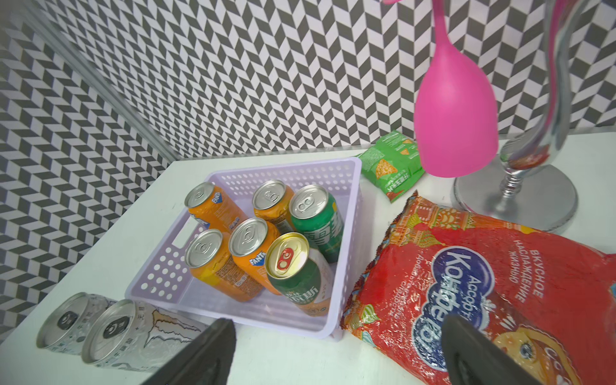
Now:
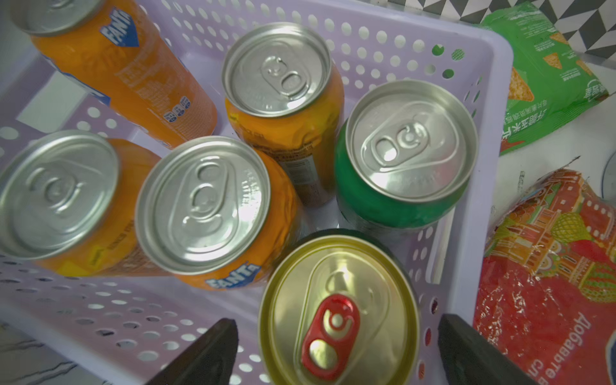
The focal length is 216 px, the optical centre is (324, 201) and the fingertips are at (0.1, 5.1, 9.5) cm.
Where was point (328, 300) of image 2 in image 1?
[284, 250]
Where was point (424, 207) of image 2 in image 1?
[315, 219]
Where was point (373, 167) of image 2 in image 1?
[299, 212]
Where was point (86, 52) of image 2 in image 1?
[205, 208]
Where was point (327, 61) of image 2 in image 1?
[283, 187]
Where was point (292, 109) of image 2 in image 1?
[274, 204]
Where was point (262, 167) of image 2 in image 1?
[265, 223]
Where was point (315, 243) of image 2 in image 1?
[280, 237]
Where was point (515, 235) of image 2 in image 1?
[393, 232]
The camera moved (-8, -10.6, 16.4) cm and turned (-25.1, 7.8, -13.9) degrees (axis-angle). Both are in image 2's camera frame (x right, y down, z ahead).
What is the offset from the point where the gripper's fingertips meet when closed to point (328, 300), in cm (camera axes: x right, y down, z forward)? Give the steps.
Match in image 1: (284, 250)
Lens distortion: small
Without the rotation = (284, 250) rotated by (25.1, -7.8, 13.9) degrees = (253, 139)
Disparity in y = 139 - 300 = -161 px
Pixels from centre = 139 - 201 = -62 px
Depth = (focal length · move down - pixels from centre · move ahead) / disparity = (216 · (-10.6) - (-62) · 16.4) / (-161) = (-2289.6 - (-1016.8)) / (-161) = -1272.8 / (-161) = 7.9 cm
Right of the camera ≈ 0.1 cm
Down from the camera ≈ 3.4 cm
Offset = (right, down, depth) - fingertips = (0.1, 3.4, 7.9) - (0.1, 5.1, 9.5) = (0.0, -1.7, -1.6) cm
Between the fingers? no
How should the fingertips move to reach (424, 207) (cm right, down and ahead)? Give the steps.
Match in image 1: (315, 219)
Lens distortion: small
Without the rotation = (315, 219) rotated by (25.1, -7.8, 13.9) degrees = (291, 114)
Disparity in x = 291 - 424 = -133 px
Pixels from centre = 291 - 324 = -33 px
Depth = (focal length · move right - pixels from centre · move ahead) / disparity = (216 · (-8) - (-33) · 16.4) / (-133) = (-1728 - (-541.2)) / (-133) = -1186.8 / (-133) = 8.9 cm
Right of the camera = (x - centre x) · depth / focal length = (424 - 324) · 8.9 / 216 = 4.1 cm
Down from the camera = (y - centre y) · depth / focal length = (207 - 201) · 8.9 / 216 = 0.2 cm
Offset = (right, down, depth) - fingertips = (4.1, 0.2, 8.9) - (0.1, 5.1, 9.5) = (4.0, -4.9, -0.6) cm
Between the fingers? no
